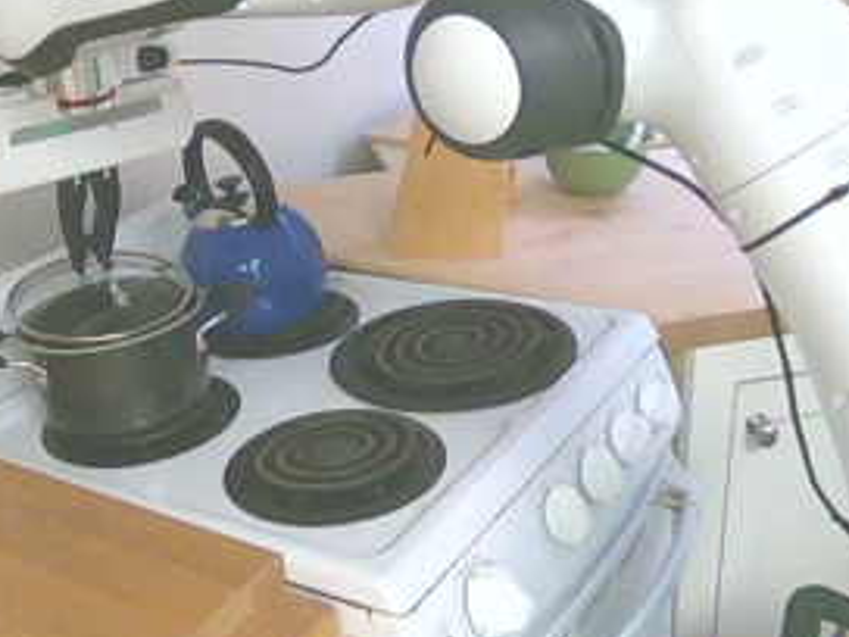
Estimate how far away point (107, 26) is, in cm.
82.4
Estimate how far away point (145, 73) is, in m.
1.052
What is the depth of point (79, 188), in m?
1.085
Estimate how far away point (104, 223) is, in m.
1.112
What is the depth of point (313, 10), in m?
0.788
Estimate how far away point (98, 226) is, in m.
1.110
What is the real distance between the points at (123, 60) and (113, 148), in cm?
8.4
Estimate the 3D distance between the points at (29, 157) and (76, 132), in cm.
4.5
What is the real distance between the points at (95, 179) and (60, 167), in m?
0.040
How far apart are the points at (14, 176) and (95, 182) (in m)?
0.079
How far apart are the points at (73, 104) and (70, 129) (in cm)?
2.9
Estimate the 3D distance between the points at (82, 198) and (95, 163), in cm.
3.4
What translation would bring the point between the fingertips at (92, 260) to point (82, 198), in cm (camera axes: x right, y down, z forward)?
0.0, -5.3, -4.4
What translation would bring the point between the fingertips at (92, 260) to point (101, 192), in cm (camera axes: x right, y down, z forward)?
1.5, -5.9, -3.6
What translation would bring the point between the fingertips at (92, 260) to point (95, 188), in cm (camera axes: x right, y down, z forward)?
1.0, -6.1, -4.1
